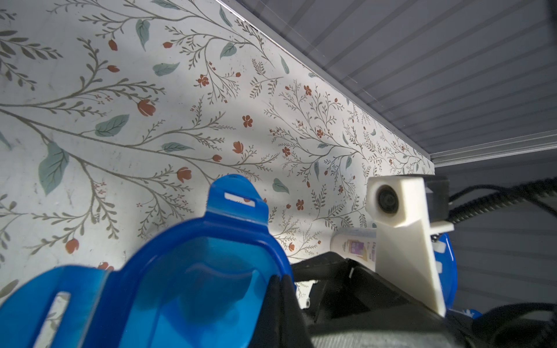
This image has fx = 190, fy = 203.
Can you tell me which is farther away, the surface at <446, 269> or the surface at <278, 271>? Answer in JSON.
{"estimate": "surface at <446, 269>"}

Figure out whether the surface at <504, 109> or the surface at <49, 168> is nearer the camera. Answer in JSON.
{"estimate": "surface at <49, 168>"}

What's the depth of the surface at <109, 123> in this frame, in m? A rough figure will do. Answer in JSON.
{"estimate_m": 0.18}

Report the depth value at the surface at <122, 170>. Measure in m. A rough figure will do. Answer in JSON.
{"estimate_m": 0.18}

